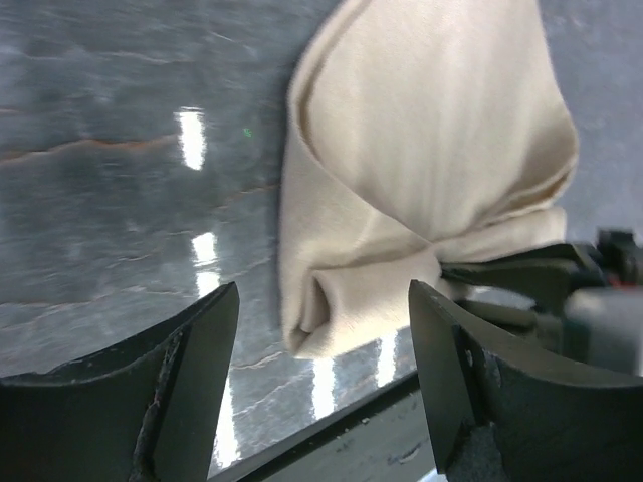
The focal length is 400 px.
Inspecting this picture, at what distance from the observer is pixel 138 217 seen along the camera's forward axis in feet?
0.491

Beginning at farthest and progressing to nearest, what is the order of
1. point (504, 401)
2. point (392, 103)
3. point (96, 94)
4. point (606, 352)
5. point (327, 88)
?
point (392, 103), point (327, 88), point (606, 352), point (96, 94), point (504, 401)

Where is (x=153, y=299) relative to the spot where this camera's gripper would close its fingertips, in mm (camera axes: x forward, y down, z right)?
(14, 5, -71)

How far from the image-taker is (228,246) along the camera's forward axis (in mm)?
176

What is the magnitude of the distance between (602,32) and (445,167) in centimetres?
19.9

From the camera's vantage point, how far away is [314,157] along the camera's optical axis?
0.601ft

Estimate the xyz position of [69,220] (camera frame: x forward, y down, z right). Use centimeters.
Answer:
(13.7, -0.8, -9.0)

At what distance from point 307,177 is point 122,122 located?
7.9 cm

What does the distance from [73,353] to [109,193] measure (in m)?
0.065

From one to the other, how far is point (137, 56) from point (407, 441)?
33.0 centimetres

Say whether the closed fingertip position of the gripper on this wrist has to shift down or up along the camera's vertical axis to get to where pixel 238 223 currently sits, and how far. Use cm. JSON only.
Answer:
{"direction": "up", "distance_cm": 2.7}

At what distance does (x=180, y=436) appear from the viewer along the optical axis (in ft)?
0.299

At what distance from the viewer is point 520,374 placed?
65mm

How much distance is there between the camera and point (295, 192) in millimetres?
184

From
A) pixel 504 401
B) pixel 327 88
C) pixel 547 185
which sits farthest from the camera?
pixel 547 185

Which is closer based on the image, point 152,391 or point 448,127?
point 152,391

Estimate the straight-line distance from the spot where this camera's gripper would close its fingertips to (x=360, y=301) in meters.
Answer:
0.055

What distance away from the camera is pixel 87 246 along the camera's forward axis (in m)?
0.143

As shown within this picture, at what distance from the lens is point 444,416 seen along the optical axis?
10.5 cm

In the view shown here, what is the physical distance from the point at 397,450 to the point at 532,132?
0.271 meters

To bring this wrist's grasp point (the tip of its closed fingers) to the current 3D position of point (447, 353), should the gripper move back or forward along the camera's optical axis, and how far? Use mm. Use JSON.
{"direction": "back", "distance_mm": 47}

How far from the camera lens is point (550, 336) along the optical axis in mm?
194

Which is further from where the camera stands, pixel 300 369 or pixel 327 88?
pixel 300 369

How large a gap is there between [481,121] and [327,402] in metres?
0.207

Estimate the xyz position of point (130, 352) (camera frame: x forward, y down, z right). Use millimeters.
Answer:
(83, 23, -42)

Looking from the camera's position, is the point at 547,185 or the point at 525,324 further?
the point at 547,185

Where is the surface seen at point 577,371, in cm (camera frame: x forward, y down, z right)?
(6.7, 2.2, 4.3)
